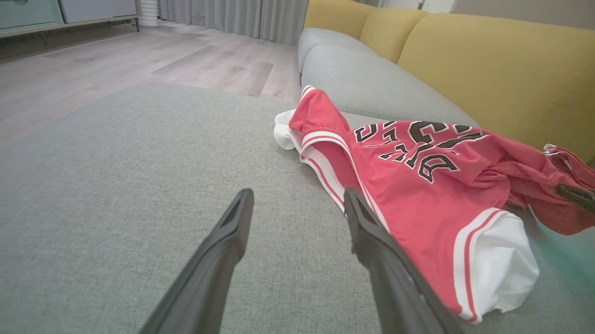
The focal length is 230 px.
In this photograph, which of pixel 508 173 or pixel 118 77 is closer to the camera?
pixel 508 173

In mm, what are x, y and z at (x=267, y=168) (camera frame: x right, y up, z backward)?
(-35, 10, -267)

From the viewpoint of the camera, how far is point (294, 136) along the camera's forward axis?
0.926ft

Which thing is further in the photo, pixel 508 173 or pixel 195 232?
pixel 508 173

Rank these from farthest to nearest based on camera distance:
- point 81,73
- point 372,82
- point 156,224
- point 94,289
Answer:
point 81,73
point 372,82
point 156,224
point 94,289

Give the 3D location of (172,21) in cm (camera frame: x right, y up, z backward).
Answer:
(-181.4, 226.2, -318.1)

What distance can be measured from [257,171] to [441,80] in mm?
1147

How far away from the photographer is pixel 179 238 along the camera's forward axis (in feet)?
0.62

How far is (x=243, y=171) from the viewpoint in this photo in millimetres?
257

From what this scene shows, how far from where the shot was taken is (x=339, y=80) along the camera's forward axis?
2.549 ft

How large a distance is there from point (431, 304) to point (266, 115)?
362 mm

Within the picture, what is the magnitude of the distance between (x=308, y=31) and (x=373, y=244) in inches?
101.01

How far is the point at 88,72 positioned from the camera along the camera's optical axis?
1.31 m

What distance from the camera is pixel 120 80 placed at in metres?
1.29

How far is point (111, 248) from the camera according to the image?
173 millimetres

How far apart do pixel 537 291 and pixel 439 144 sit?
18.6cm

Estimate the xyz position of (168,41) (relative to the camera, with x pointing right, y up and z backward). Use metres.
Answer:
(-1.301, 1.379, -2.228)

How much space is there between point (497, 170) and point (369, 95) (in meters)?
0.49

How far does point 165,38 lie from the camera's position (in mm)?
2296

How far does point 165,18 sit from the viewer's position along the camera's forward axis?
317.6 centimetres

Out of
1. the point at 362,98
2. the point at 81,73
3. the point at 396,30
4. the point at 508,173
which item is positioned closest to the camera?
the point at 508,173

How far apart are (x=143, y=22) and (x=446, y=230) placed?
3482 mm

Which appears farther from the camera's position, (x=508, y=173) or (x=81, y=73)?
(x=81, y=73)
